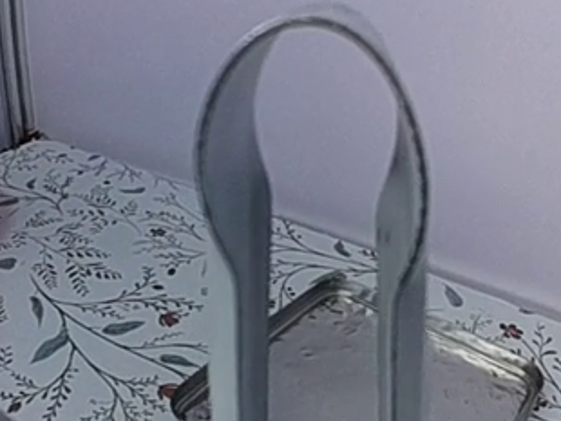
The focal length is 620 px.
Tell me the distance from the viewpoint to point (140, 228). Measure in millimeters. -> About 557 millimeters.
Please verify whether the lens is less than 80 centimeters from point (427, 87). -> yes
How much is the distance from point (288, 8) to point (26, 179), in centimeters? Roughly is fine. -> About 34 centimeters apart.
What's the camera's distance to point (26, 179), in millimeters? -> Roughly 642 millimeters from the viewpoint.
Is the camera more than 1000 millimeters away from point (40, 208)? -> no
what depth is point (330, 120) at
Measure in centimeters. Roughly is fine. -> Approximately 54 centimeters.
